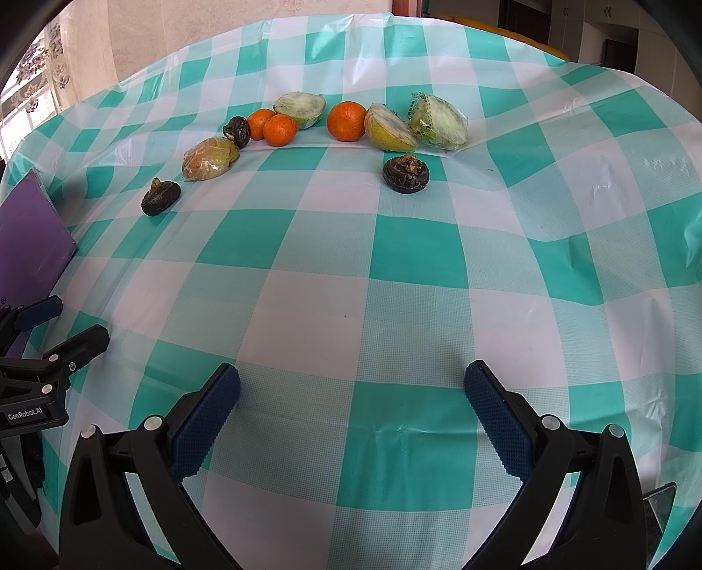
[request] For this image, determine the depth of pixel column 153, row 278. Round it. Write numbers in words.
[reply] fifteen centimetres
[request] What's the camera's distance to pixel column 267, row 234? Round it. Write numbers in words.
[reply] seventeen centimetres
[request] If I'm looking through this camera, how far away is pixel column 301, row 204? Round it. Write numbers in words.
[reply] nineteen centimetres
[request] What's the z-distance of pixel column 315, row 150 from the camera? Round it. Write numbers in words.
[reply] twenty-five centimetres
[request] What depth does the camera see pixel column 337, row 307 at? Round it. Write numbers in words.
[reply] fourteen centimetres
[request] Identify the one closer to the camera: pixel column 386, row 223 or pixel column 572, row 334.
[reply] pixel column 572, row 334
